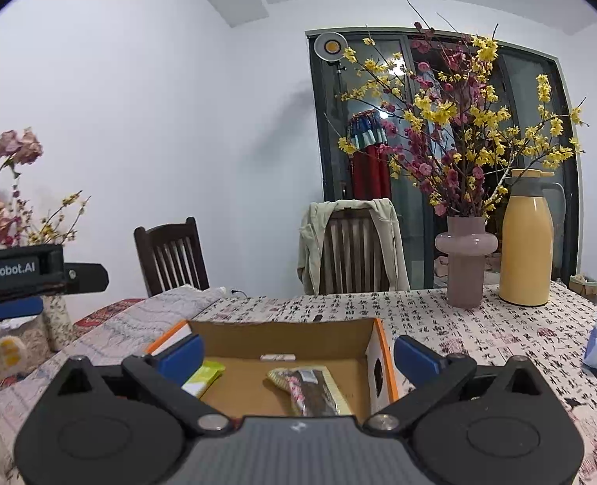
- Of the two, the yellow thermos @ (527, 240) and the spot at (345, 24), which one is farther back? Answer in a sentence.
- When the yellow thermos @ (527, 240) and the spot at (345, 24) are compared by camera distance, the farther is the spot at (345, 24).
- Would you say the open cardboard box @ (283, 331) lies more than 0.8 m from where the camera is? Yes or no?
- No
